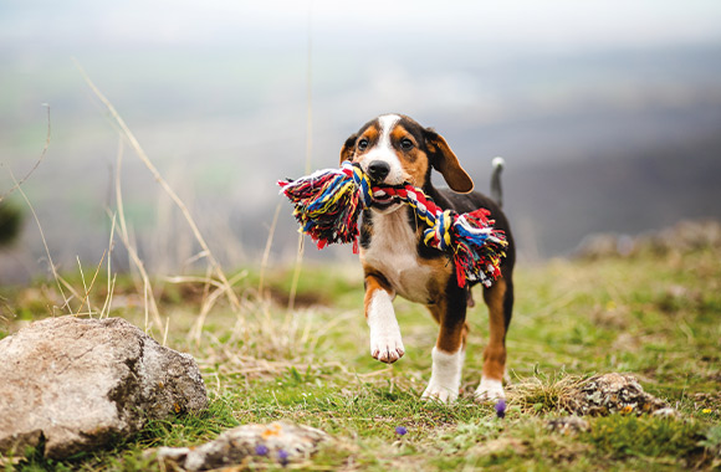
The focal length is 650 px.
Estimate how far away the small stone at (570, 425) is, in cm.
308.8
